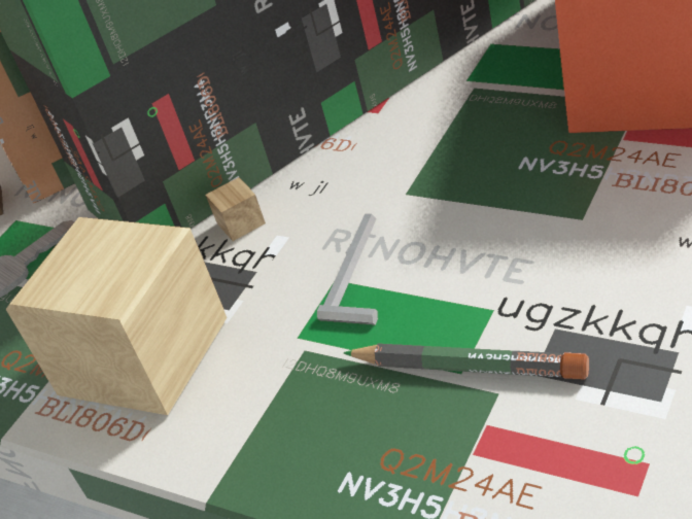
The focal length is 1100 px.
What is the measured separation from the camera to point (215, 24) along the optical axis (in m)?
0.460

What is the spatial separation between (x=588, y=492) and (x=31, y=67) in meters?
0.278

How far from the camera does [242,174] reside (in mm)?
503

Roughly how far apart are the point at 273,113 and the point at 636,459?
0.233 m

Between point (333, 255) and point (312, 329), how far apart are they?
0.138ft

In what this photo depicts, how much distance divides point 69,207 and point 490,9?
0.232 metres

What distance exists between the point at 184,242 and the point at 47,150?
0.489 ft

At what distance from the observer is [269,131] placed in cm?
50.2

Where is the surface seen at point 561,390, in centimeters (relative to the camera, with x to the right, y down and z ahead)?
(7.5, 4.6, 38.3)

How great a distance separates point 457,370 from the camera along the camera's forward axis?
0.398m

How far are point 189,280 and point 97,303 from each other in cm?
4.0

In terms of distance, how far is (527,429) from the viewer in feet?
1.225

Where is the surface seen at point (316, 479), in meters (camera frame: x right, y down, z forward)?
(-0.010, 0.075, 0.378)

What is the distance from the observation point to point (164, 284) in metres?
0.403

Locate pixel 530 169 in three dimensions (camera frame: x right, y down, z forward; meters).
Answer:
(0.080, -0.039, 0.476)

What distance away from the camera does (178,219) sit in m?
0.491

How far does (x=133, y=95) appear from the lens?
0.450 m

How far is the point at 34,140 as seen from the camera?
0.523 metres
